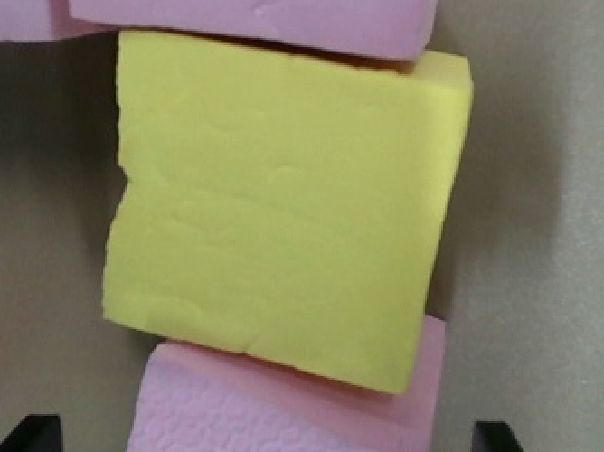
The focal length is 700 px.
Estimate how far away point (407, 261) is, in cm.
12.3
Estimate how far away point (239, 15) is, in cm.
11.5
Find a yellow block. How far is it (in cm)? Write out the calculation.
Location: (284, 212)
Opposite edges: (120, 201), (442, 224)
Span in the image = sqrt((442 - 120)**2 + (224 - 201)**2) = 323 px
Physical span ~ 5.9 cm
Distance from the camera = focal length * physical span / span in the image = 700 * 5.9 / 323 = 12.8 cm
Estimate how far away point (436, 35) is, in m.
0.167
